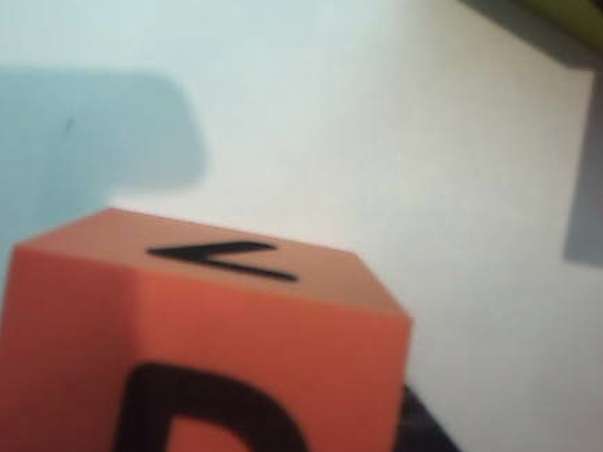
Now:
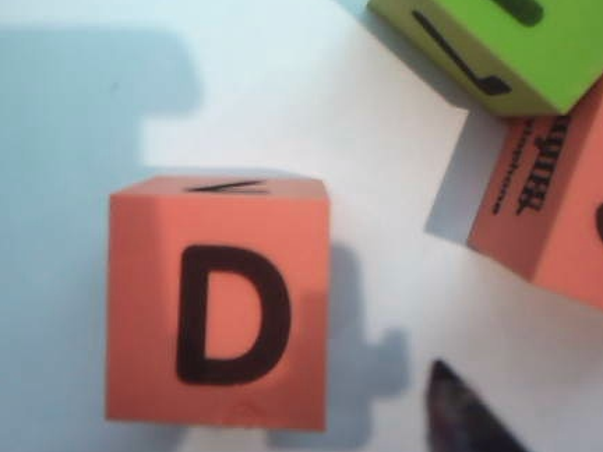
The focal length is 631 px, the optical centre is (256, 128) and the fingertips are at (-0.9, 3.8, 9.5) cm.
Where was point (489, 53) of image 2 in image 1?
out of view
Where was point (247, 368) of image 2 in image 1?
out of view
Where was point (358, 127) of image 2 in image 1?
[437, 124]
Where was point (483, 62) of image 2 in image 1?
out of view
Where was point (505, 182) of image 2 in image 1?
out of view
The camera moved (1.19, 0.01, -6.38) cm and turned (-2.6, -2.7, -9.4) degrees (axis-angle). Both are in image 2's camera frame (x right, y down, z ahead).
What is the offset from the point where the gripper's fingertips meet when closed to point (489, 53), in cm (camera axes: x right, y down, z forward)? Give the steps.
Match in image 1: out of view, so can't triangulate
Depth by eye ≈ 14.2 cm
Right of the camera = (x − centre x) × depth ÷ focal length = (489 − 256) × 14.2 ÷ 631 = 5.2 cm
Down from the camera = (y − centre y) × depth ÷ focal length = (53 − 128) × 14.2 ÷ 631 = -1.7 cm
From the fingertips = (right, down, depth) − fingertips = (5.2, -1.7, 14.2) − (-0.9, 3.8, 9.5) = (6.1, -5.5, 4.7) cm
Between the fingers? no
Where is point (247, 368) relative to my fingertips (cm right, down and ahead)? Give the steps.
Match in image 1: out of view, so can't triangulate
Depth by eye ≈ 14.0 cm
Right of the camera = (x − centre x) × depth ÷ focal length = (247 − 256) × 14.0 ÷ 631 = -0.2 cm
Down from the camera = (y − centre y) × depth ÷ focal length = (368 − 128) × 14.0 ÷ 631 = 5.3 cm
From the fingertips = (right, down, depth) − fingertips = (-0.2, 5.3, 14.0) − (-0.9, 3.8, 9.5) = (0.7, 1.5, 4.5) cm
Between the fingers? no
